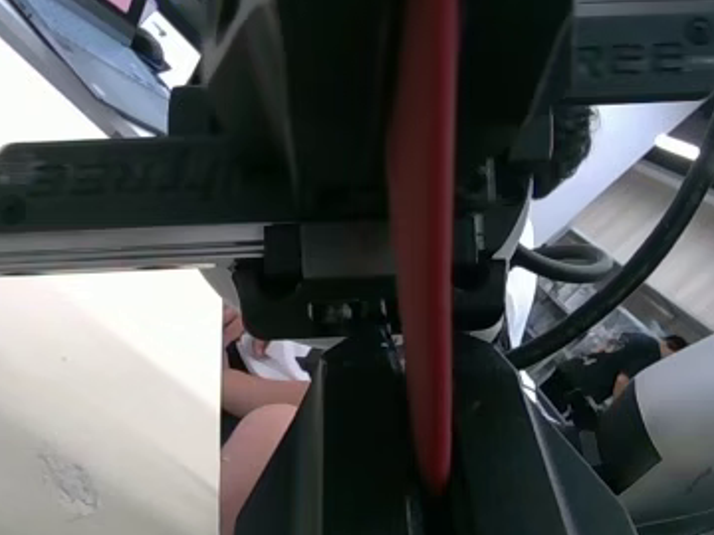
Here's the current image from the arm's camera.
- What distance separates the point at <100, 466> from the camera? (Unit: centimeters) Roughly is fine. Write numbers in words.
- Twenty-seven centimetres
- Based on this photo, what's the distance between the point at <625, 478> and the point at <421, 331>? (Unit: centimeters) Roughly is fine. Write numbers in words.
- Twenty-five centimetres
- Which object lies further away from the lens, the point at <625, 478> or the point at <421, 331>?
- The point at <625, 478>
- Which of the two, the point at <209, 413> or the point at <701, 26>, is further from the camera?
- The point at <209, 413>
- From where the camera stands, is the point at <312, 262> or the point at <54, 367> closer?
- The point at <312, 262>
